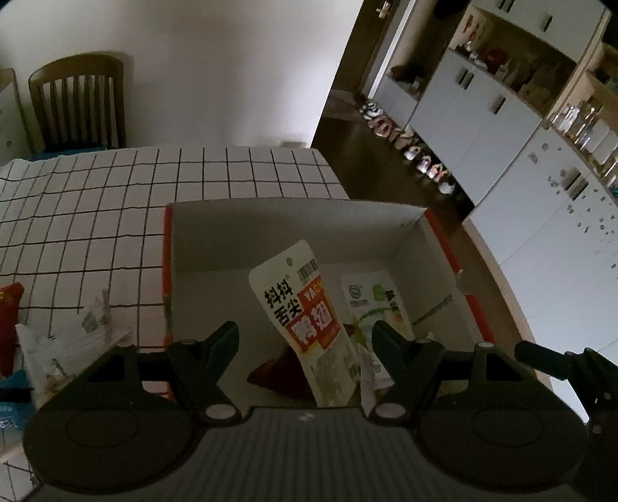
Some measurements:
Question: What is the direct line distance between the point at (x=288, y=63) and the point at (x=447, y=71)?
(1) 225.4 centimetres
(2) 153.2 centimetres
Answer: 2

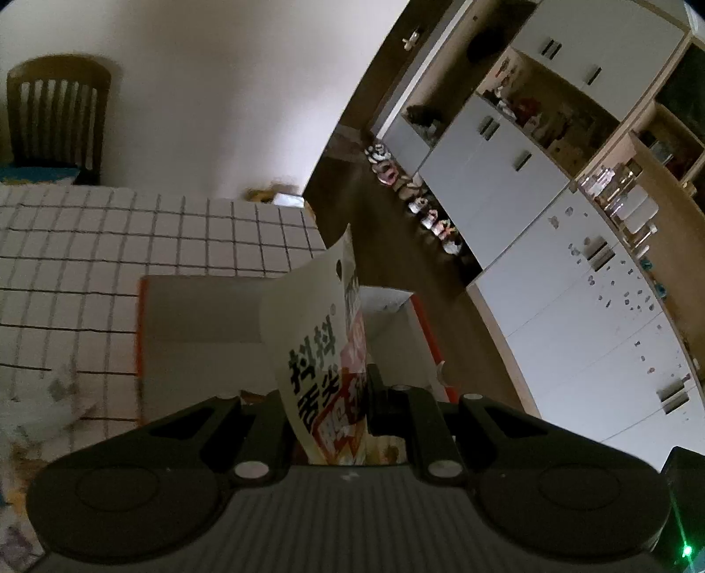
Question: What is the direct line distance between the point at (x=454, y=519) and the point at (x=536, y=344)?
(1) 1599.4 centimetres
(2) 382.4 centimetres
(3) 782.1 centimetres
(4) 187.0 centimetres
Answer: 4

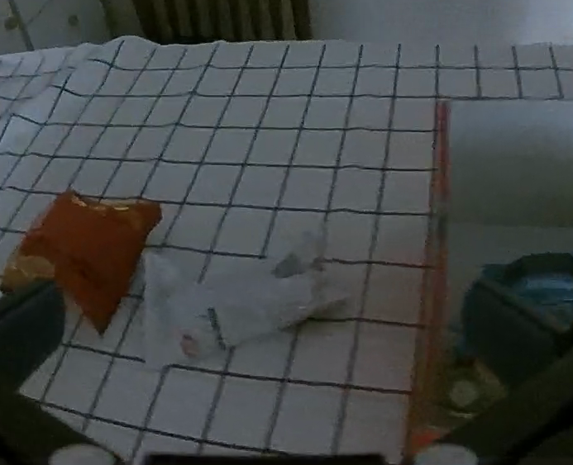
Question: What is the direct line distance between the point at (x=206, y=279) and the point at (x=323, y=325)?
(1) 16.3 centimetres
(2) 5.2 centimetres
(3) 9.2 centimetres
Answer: 3

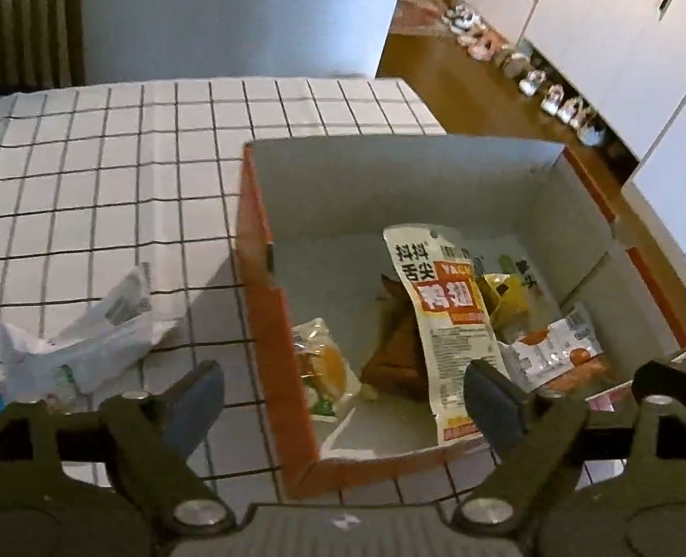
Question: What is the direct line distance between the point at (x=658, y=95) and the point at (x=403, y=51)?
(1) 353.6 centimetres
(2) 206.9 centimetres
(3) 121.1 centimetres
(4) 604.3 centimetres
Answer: 3

